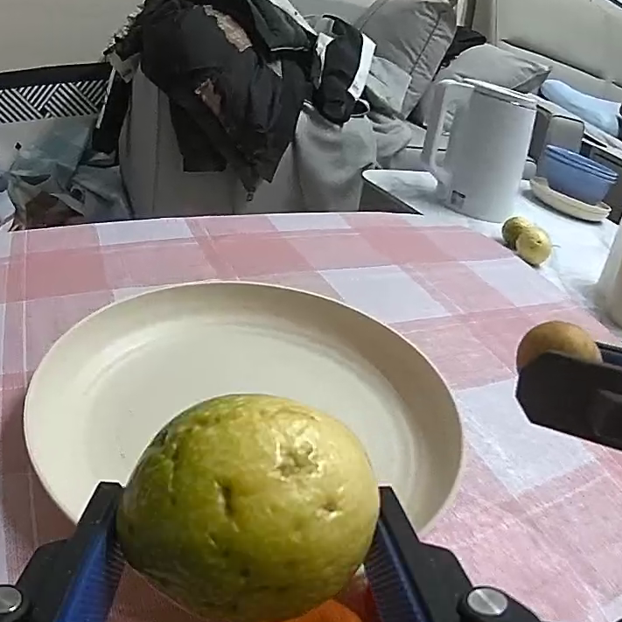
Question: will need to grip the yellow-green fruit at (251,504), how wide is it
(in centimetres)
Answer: 4.9 centimetres.

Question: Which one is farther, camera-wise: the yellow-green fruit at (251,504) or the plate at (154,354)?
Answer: The plate.

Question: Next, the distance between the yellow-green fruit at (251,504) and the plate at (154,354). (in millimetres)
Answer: 207 millimetres.

